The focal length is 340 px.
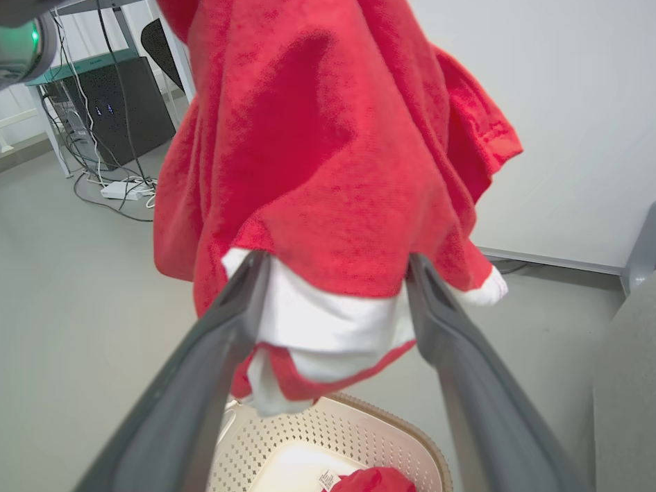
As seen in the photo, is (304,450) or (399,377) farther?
(399,377)

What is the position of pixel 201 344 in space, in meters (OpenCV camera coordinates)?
(-0.027, 0.021, 0.072)

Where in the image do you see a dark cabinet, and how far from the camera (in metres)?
[119,100], 1.693 metres

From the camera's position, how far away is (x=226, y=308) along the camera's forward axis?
3.19 inches

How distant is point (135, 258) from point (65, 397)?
1.534 ft

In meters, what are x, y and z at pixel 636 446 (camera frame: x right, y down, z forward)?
(0.280, 0.183, 0.284)

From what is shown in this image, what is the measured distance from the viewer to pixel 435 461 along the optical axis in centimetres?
36.3

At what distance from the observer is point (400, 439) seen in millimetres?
410

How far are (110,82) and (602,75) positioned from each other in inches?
76.12

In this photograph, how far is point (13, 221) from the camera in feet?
4.769

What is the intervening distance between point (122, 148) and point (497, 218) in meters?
1.821

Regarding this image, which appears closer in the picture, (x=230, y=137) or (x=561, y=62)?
(x=230, y=137)

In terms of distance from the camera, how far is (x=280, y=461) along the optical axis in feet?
1.712

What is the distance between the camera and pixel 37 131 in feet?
7.510

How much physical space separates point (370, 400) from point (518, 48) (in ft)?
2.068

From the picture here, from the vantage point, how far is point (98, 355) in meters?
0.772

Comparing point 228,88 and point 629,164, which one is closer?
point 228,88

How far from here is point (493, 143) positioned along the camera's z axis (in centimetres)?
13.8
